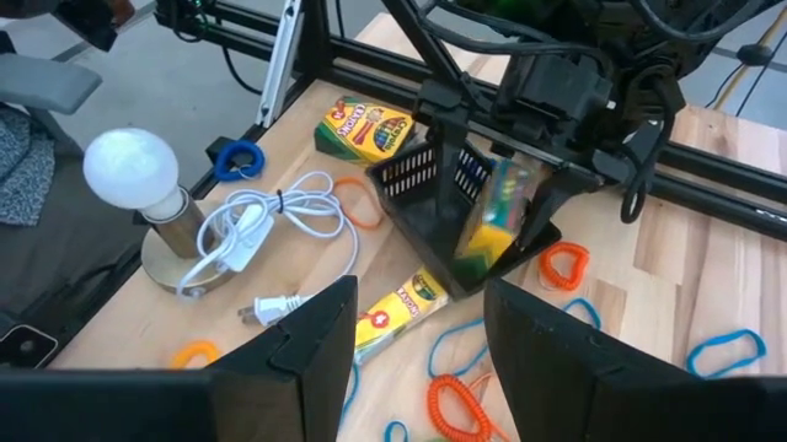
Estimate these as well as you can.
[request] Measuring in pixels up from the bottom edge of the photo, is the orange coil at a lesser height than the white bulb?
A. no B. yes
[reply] B
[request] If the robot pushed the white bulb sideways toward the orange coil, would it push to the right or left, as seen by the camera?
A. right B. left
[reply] A
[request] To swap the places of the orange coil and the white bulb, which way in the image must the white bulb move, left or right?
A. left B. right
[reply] B
